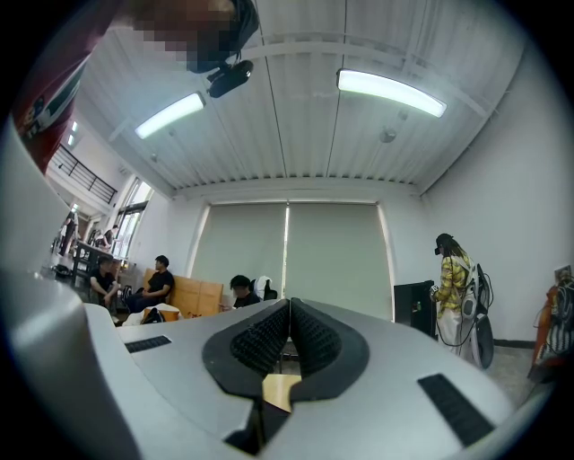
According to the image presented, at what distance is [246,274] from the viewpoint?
2404 mm

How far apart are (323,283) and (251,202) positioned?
2.200 metres

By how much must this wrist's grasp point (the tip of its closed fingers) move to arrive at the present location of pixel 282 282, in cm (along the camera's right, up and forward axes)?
(-11.9, -84.6, 221.4)

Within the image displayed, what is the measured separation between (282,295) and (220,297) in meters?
1.072

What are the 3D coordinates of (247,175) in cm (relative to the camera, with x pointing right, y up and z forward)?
(-89.2, 116.8, 262.4)

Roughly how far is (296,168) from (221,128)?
4.750ft

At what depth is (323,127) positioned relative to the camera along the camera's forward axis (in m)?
1.613

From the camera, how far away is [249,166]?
7.863ft

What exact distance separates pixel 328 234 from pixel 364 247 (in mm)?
739

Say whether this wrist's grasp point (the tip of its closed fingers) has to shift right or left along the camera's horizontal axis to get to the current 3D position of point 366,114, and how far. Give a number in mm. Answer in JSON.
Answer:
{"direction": "right", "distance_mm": 1027}

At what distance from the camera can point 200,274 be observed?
2.433 meters

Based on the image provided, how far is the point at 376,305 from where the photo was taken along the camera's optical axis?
2014mm

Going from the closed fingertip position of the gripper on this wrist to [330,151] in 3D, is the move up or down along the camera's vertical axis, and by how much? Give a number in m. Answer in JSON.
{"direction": "up", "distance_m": 1.381}

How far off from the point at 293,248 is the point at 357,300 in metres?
1.487

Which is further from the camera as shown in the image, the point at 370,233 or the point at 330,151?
the point at 370,233

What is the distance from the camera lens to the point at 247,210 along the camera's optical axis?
284.1 centimetres

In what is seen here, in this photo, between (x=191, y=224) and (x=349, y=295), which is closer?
(x=349, y=295)

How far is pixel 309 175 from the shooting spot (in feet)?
8.443

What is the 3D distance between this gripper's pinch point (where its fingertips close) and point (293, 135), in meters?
2.241

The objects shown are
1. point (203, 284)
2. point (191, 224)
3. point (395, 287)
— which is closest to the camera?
point (395, 287)

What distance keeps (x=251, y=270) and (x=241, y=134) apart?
232.1 cm

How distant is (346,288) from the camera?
2185 mm

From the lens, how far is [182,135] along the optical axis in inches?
63.54

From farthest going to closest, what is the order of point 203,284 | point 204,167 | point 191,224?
point 191,224 > point 204,167 > point 203,284

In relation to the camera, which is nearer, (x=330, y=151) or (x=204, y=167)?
(x=330, y=151)

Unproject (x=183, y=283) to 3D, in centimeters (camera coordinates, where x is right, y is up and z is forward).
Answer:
(-203.3, -98.1, 210.3)

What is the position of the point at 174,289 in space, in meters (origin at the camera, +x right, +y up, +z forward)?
(-2.263, -1.131, 2.060)
